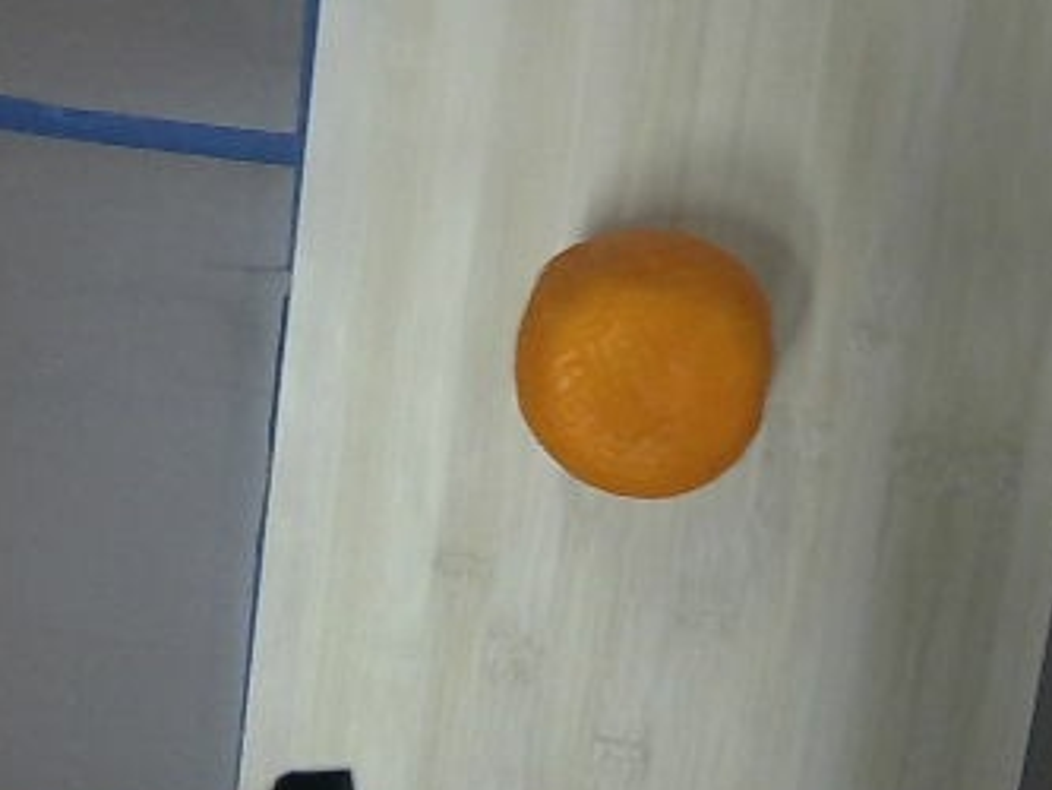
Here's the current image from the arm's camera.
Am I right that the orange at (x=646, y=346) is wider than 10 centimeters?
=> no
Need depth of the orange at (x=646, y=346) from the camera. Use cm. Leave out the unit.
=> 37.1
